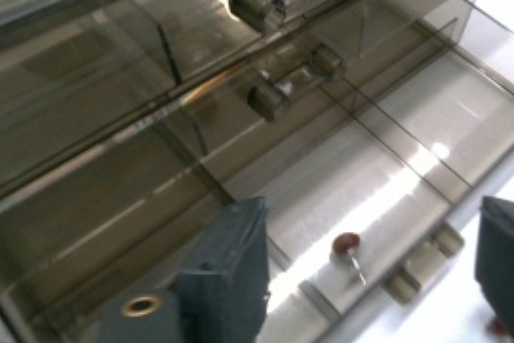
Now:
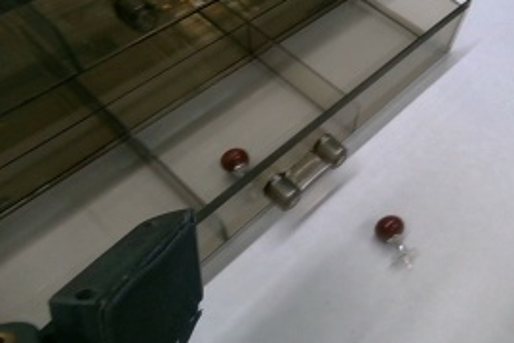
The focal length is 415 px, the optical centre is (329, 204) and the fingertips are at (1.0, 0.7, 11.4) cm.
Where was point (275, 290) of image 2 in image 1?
out of view
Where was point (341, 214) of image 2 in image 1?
[451, 302]
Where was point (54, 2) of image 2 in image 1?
[197, 100]
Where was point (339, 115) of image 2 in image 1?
[460, 205]
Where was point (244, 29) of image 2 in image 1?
[351, 96]
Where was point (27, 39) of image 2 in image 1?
[168, 134]
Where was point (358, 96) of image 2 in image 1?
[480, 184]
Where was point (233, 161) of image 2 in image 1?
[345, 246]
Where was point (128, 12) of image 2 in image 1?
[263, 104]
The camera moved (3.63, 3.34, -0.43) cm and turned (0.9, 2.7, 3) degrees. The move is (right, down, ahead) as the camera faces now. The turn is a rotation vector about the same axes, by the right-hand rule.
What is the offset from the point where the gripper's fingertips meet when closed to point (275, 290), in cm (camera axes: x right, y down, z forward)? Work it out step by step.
Match in image 1: out of view, so can't triangulate
Depth ≈ 14.6 cm
Right of the camera = (x - centre x) × depth / focal length = (275 - 329) × 14.6 / 415 = -1.9 cm
Down from the camera = (y - centre y) × depth / focal length = (290 - 204) × 14.6 / 415 = 3.0 cm
From the fingertips = (right, down, depth) - fingertips = (-1.9, 3.0, 14.6) - (1.0, 0.7, 11.4) = (-2.9, 2.3, 3.2) cm
Would closing now pinch that exact spot? no
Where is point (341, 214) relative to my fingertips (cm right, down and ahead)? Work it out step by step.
Match in image 1: (451, 302)
Lens distortion: small
Without the rotation = (451, 302) rotated by (-0.9, -2.7, -3) degrees = (435, 302)
Shift in x = 435 - 341 = 94 px
Pixels from centre = 435 - 329 = 106 px
Depth = (focal length × move right - pixels from centre × move ahead) / shift = (415 × 3.63 - 106 × (-0.43)) / 94 = (1506.45 - (-45.58)) / 94 = 1552.03 / 94 = 16.5 cm
Right of the camera = (x - centre x) × depth / focal length = (341 - 329) × 16.5 / 415 = 0.5 cm
Down from the camera = (y - centre y) × depth / focal length = (214 - 204) × 16.5 / 415 = 0.4 cm
From the fingertips = (right, down, depth) - fingertips = (0.5, 0.4, 16.5) - (1.0, 0.7, 11.4) = (-0.5, -0.3, 5.1) cm
Would closing now pinch that exact spot? no
